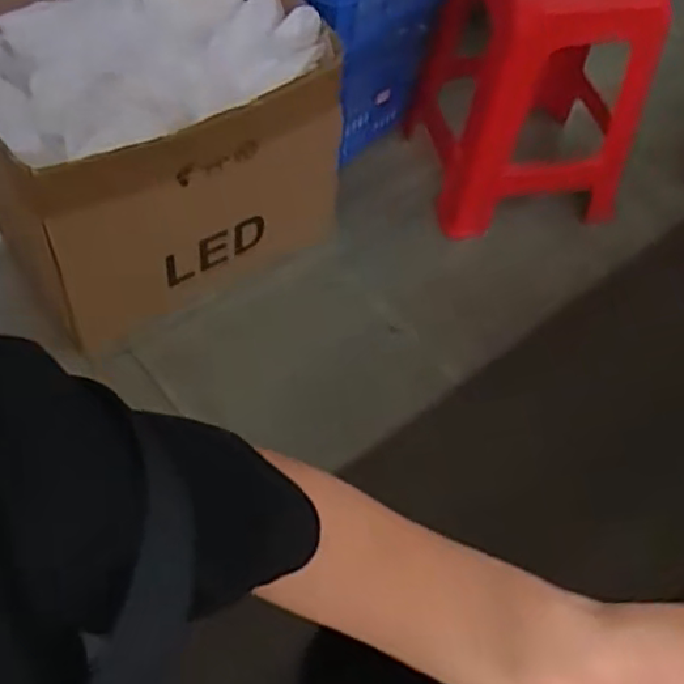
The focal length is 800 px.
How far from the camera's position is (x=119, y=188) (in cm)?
119.4

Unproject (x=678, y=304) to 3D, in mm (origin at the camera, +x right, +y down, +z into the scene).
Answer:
(766, -88, 1845)

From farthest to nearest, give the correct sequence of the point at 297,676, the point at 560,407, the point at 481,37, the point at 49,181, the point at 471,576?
the point at 560,407
the point at 481,37
the point at 49,181
the point at 297,676
the point at 471,576

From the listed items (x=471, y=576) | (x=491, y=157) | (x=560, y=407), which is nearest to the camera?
(x=471, y=576)

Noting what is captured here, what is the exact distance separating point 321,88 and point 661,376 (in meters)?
1.146

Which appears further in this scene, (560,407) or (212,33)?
(560,407)

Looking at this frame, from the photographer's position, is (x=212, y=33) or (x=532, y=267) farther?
(x=532, y=267)

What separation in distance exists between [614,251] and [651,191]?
0.593 feet

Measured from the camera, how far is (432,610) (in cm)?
33.1

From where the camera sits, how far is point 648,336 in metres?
1.905

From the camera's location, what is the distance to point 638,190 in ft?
5.855

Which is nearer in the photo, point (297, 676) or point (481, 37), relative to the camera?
point (297, 676)

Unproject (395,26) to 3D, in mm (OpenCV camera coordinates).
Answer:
(111, -651, 1619)

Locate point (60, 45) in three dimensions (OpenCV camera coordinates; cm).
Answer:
(-49.9, -52.6, 136.9)

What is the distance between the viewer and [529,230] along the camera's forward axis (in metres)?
1.687

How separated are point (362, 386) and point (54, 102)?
78.1 cm

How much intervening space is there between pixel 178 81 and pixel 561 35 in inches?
25.59

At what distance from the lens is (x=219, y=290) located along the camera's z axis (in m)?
1.513

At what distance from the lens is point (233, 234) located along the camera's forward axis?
144.4 centimetres

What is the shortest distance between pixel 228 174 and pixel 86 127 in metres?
0.272

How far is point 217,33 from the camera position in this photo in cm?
131.8

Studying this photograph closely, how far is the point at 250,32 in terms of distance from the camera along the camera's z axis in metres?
1.285

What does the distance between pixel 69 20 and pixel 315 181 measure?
522 mm
